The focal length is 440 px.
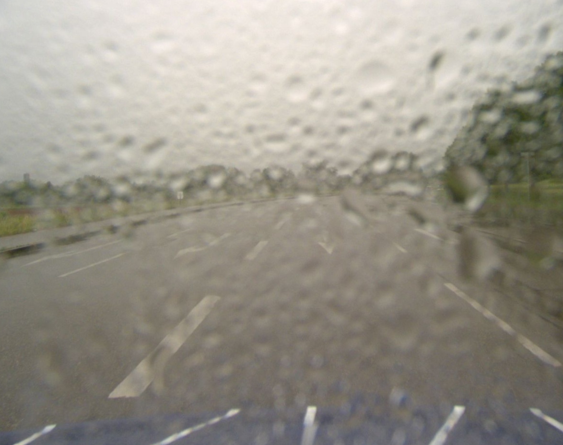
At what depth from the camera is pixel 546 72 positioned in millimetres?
28611

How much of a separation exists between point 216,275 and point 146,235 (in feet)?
28.1

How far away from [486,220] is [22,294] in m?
16.7

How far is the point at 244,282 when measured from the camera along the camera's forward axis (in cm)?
782

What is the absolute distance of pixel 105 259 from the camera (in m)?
11.4

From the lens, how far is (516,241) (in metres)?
11.5

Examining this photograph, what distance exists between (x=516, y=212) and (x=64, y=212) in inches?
984

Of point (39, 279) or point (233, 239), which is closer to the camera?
point (39, 279)

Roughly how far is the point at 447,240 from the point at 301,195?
50.7 m

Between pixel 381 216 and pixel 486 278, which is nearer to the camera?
pixel 486 278

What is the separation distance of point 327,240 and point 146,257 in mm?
5067

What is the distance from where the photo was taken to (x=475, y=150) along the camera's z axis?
47876 mm

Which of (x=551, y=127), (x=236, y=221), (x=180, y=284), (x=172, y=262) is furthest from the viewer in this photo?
(x=551, y=127)

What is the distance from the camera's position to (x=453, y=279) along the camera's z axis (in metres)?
7.29

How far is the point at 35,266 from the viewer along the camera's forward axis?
35.4ft

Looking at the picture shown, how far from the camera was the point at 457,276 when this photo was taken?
24.6 ft

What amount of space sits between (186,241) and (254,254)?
4.13 meters

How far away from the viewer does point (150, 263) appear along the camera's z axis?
33.7 feet

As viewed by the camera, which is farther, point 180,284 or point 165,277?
point 165,277

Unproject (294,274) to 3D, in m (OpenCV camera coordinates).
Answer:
(0.28, 0.96, 8.33)

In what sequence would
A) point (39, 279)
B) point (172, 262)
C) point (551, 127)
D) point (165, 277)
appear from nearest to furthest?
1. point (165, 277)
2. point (39, 279)
3. point (172, 262)
4. point (551, 127)

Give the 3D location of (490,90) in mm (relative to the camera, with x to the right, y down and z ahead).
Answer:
(24497, -15376, 48171)

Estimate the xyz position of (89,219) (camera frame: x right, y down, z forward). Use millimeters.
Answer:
(-8904, -213, 21282)
